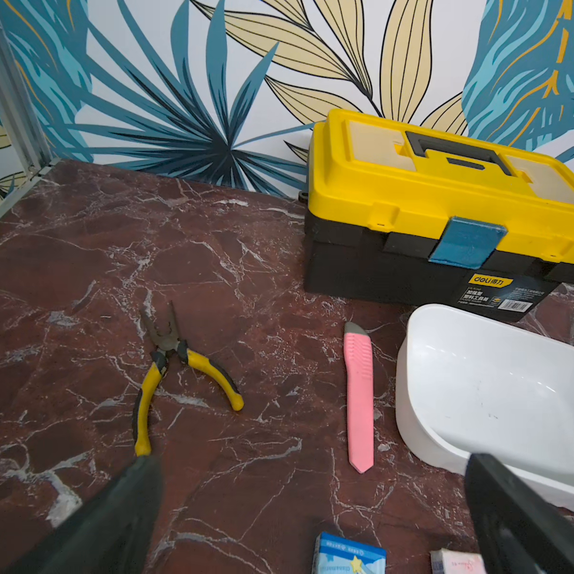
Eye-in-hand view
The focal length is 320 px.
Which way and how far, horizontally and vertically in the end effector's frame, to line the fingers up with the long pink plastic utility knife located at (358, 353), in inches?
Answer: Right by 2.2 inches, down by 5.9 inches.
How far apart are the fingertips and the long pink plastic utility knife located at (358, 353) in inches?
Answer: About 11.4 inches.
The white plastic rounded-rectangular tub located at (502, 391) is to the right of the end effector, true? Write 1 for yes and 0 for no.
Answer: 1
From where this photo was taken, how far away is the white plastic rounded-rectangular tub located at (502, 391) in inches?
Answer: About 15.5 inches.
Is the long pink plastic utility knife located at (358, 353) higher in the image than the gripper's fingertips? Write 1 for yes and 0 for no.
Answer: 1.
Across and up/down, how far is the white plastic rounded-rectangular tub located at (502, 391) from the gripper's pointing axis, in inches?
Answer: Right by 9.2 inches, down by 7.8 inches.
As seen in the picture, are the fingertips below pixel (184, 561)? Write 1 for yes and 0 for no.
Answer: 0.
